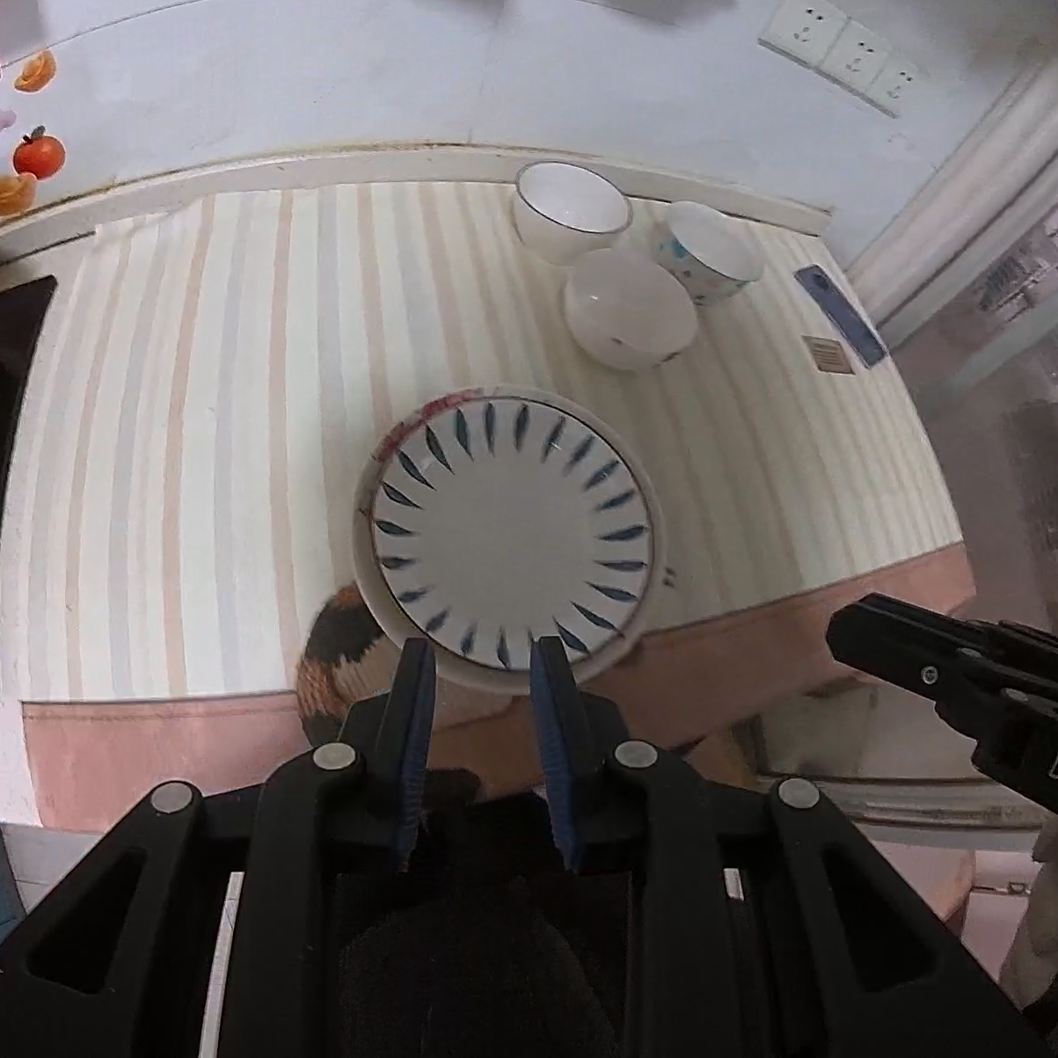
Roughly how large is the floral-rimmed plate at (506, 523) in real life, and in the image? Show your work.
True size ~ 19.6 cm
Edges: (353, 540), (661, 540)
Size in pixels = 661 - 353 = 308 px
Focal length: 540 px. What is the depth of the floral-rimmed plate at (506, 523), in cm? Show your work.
Distance = focal length * true size / size in pixels = 540 * 19.6 / 308 = 34.4 cm
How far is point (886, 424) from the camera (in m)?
0.501
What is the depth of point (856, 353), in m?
0.531
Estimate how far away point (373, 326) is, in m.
0.415
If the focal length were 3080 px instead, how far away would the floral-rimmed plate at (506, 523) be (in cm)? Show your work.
Distance = focal length * true size / size in pixels = 3080 * 19.6 / 308 = 196.0 cm
